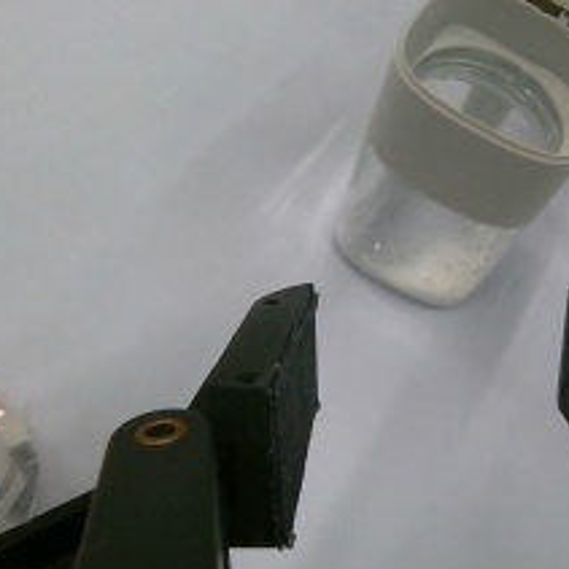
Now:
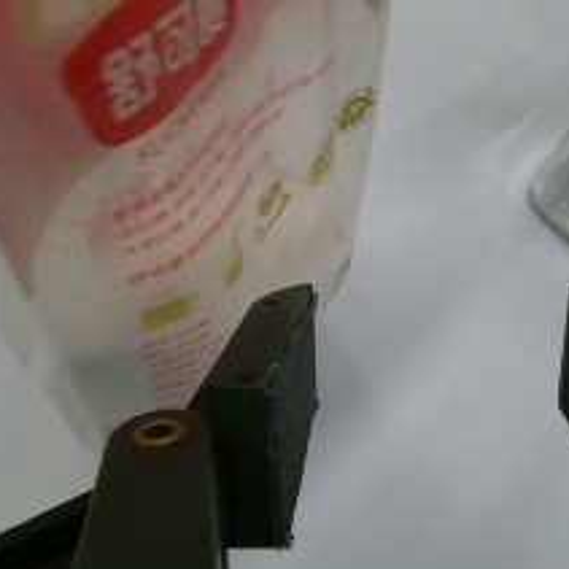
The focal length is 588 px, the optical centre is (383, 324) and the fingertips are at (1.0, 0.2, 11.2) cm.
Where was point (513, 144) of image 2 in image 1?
[310, 176]
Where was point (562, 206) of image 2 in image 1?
[376, 247]
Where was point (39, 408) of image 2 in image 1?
out of view
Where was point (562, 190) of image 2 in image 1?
[371, 229]
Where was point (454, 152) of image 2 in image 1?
[235, 202]
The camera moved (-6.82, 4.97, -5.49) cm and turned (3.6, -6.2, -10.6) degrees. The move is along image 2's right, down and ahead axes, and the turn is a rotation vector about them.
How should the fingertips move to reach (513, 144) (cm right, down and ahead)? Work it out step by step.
Match in image 1: (310, 176)
Lens distortion: small
With the camera's turn undone = (310, 176) rotated by (-3.6, 6.2, 10.6) degrees = (399, 210)
Disparity in x = 399 - 513 = -114 px
Pixels from centre = 399 - 383 = 16 px
Depth = (focal length * move right - pixels from centre * move ahead) / disparity = (588 * (-6.82) - 16 * (-5.49)) / (-114) = (-4010.16 - (-87.84)) / (-114) = -3922.32 / (-114) = 34.4 cm
Right of the camera = (x - centre x) * depth / focal length = (513 - 383) * 34.4 / 588 = 7.6 cm
Down from the camera = (y - centre y) * depth / focal length = (144 - 324) * 34.4 / 588 = -10.5 cm
From the fingertips = (right, down, depth) - fingertips = (7.6, -10.5, 34.4) - (1.0, 0.2, 11.2) = (6.6, -10.7, 23.2) cm
If I closed now, would that point be between the fingertips? no
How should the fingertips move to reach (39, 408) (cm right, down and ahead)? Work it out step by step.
Match in image 1: out of view, so can't triangulate
Depth by eye ≈ 21.2 cm
Right of the camera = (x - centre x) * depth / focal length = (39 - 383) * 21.2 / 588 = -12.4 cm
Down from the camera = (y - centre y) * depth / focal length = (408 - 324) * 21.2 / 588 = 3.0 cm
From the fingertips = (right, down, depth) - fingertips = (-12.4, 3.0, 21.2) - (1.0, 0.2, 11.2) = (-13.4, 2.8, 10.0) cm
If I closed now, would that point be between the fingertips? no
